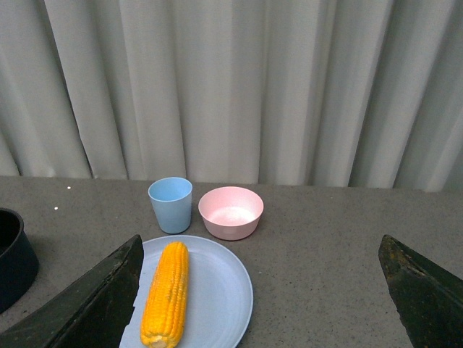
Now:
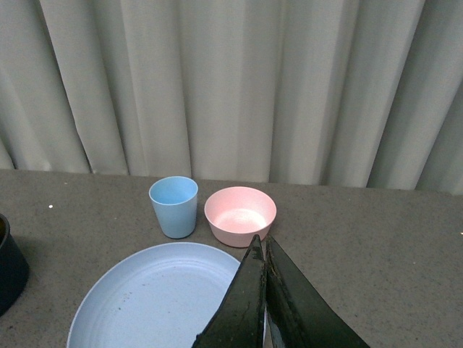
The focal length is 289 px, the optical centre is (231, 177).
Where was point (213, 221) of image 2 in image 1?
[207, 217]
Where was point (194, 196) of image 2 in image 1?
[189, 194]
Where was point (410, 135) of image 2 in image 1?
[384, 138]
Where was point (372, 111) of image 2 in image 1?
[348, 116]
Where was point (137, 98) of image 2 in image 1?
[136, 108]
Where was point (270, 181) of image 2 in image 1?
[259, 183]
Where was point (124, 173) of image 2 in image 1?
[124, 178]
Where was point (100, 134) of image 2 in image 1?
[101, 141]
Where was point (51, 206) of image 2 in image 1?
[56, 208]
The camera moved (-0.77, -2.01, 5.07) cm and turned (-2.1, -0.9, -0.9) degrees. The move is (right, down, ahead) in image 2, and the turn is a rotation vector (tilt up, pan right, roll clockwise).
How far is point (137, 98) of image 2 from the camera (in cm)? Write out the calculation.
Same point in image 1: (136, 108)
Lens distortion: small
Corrected for the turn = (136, 108) rotated by (2.1, 0.9, 0.9) degrees = (141, 96)
Shift in x = 141 − 137 = 4 px, too small to triangulate
Depth by eye ≈ 53.0 cm
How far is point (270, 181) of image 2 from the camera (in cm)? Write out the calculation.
Same point in image 1: (259, 183)
Lens distortion: small
Corrected for the turn = (259, 183) rotated by (2.1, 0.9, 0.9) degrees = (264, 173)
Shift in y = 173 − 181 = -8 px, too small to triangulate
Depth by eye ≈ 65.6 cm
